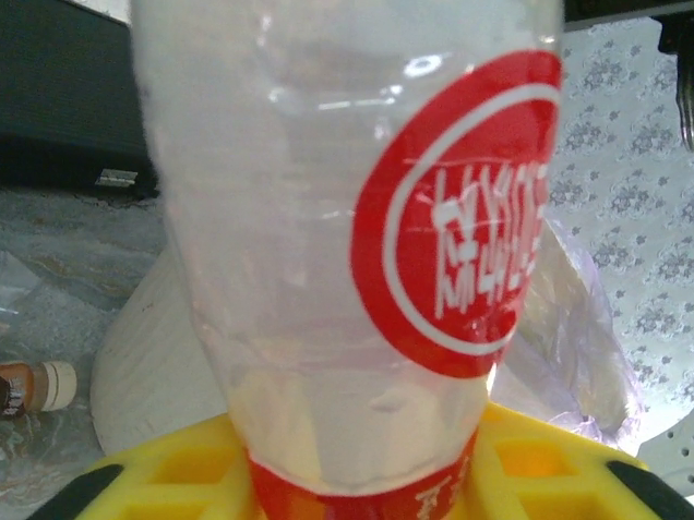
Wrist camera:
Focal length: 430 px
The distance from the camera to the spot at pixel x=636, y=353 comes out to 24.7 inches.
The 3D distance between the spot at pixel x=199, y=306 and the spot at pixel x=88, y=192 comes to 16.3 inches.
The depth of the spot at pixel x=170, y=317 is 9.0 inches.
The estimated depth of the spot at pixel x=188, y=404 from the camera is 8.7 inches.
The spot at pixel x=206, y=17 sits 1.8 inches from the camera.
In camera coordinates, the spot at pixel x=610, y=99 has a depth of 23.6 inches.
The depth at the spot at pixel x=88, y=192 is 15.8 inches.
